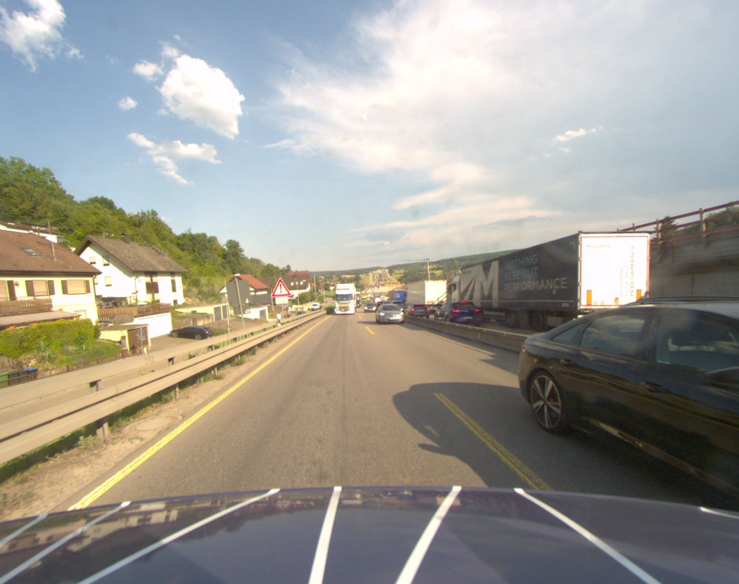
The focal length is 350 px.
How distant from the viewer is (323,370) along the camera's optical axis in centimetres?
895

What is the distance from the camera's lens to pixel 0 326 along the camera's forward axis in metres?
19.7

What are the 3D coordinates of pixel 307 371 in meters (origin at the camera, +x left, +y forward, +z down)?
(1.63, 8.80, 2.04)

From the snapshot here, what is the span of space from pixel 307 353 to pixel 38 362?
2142 centimetres

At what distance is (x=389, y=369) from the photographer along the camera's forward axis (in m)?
8.75

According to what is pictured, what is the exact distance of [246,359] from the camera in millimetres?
11638

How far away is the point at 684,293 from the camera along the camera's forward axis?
19199mm

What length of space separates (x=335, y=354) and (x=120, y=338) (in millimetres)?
26109

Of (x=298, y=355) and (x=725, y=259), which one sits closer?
(x=298, y=355)

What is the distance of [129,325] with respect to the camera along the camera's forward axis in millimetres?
30836

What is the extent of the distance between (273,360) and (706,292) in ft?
66.4

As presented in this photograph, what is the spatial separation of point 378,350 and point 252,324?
4476 cm

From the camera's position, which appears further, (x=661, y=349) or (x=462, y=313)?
(x=462, y=313)

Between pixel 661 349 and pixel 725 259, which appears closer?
pixel 661 349

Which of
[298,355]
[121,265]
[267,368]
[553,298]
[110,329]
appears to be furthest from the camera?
[121,265]

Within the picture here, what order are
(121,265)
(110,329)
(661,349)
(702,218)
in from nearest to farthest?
(661,349)
(702,218)
(110,329)
(121,265)

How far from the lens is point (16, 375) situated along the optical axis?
57.1 ft

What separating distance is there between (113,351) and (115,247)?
2737cm

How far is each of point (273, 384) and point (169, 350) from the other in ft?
98.2

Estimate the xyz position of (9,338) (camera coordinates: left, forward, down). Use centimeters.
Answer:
(2243, 1974, 282)

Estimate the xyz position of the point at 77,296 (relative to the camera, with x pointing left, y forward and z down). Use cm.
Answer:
(2600, 2900, 36)

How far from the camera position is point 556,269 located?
15514mm

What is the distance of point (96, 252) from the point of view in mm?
45032
